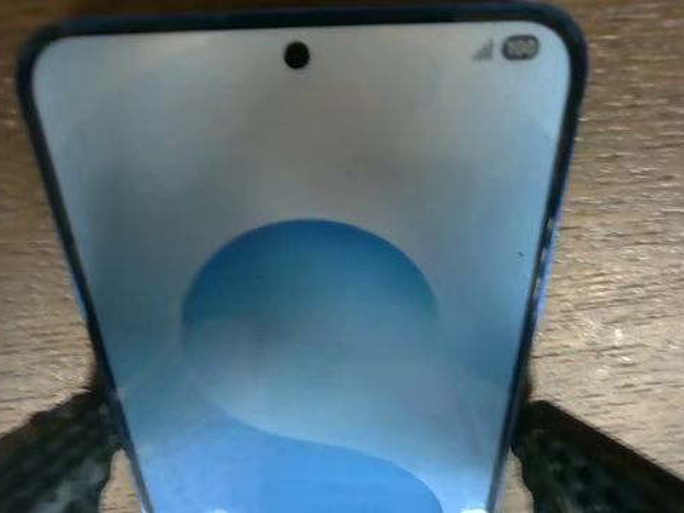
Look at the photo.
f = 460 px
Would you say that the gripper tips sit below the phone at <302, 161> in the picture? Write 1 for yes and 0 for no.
1

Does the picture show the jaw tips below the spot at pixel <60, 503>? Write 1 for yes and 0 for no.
0

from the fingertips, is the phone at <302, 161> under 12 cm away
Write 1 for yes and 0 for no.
1

